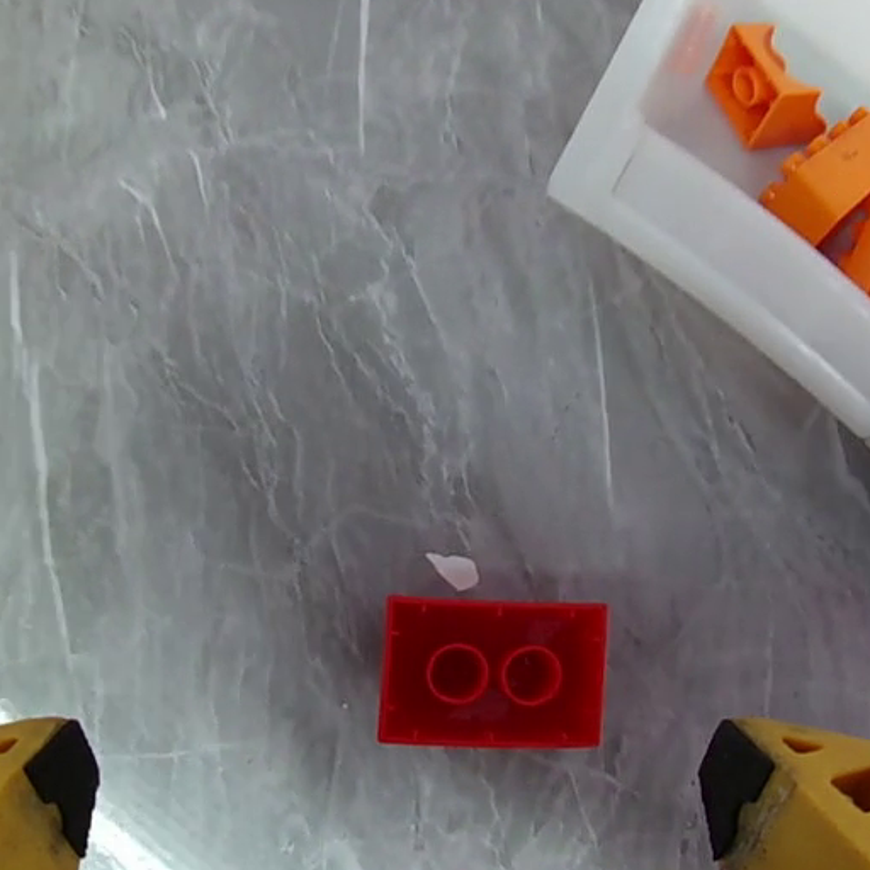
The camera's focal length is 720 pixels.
Splitting the photo down the middle, which half would be safe to throw away if the orange lego at 768,106 is needed, right or left?
Answer:
left
Which should a helper touch first if told to work through the objects from left to right in this photo, the orange lego at 768,106 or the red lego at 476,673?
Answer:
the red lego
